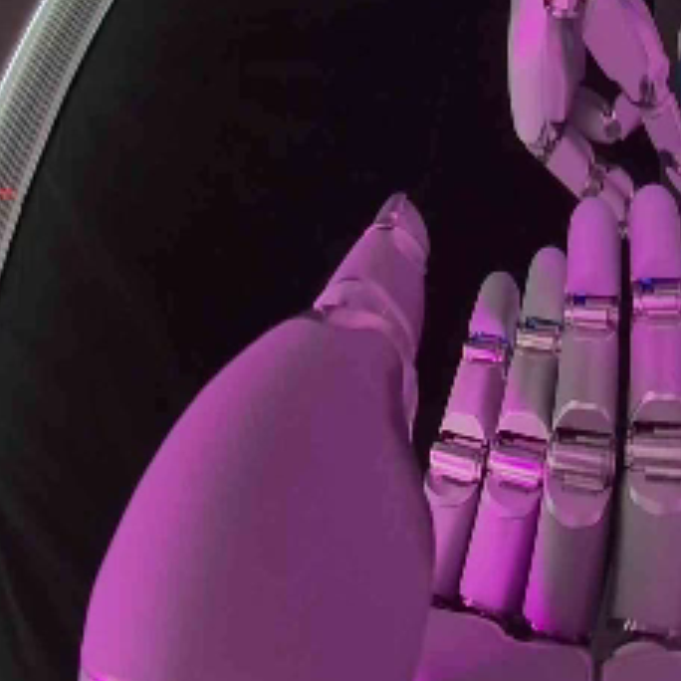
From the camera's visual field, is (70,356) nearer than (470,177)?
No

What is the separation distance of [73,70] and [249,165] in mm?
756

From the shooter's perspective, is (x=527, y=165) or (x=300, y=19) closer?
(x=527, y=165)

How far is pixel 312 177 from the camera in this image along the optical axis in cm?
71.0

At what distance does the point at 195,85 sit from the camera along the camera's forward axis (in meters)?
0.829

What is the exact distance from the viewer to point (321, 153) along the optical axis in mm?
713

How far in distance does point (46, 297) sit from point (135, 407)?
397 mm

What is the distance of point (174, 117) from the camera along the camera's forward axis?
82.7 cm

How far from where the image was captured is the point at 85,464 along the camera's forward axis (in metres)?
0.746

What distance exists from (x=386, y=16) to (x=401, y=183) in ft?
1.069

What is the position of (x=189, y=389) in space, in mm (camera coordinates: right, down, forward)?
(-276, 70, 705)

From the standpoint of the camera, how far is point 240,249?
72.4 cm

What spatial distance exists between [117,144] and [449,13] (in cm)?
78.7

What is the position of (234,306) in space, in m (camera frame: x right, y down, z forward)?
(-0.190, -0.050, 0.709)

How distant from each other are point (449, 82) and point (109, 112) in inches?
32.97

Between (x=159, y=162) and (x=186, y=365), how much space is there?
0.381 m

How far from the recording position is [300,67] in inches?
29.92

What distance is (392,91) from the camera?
69.6 centimetres

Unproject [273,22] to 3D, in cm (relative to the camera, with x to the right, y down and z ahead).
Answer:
(-16.0, -57.4, 80.3)

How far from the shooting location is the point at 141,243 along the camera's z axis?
79.0 centimetres
